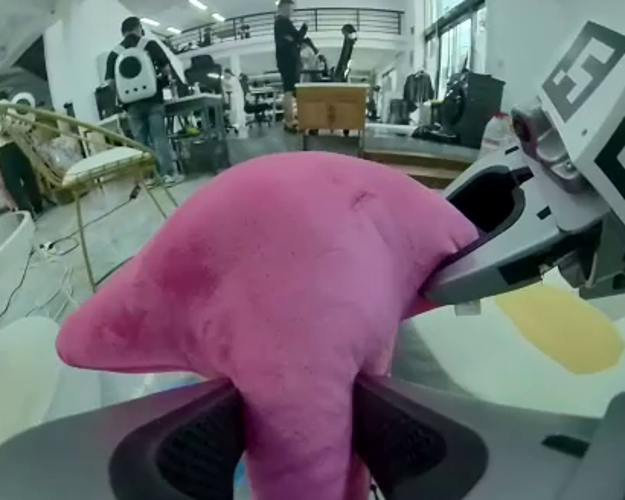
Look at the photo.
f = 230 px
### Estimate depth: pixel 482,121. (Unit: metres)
Around 2.210 m.

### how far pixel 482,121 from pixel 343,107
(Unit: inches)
Around 71.5 in.

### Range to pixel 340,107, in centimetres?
Around 181.1 cm.

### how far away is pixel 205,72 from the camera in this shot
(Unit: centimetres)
Around 246.8 cm.

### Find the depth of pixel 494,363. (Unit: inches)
Around 12.6 in.

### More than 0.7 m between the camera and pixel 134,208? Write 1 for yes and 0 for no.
1

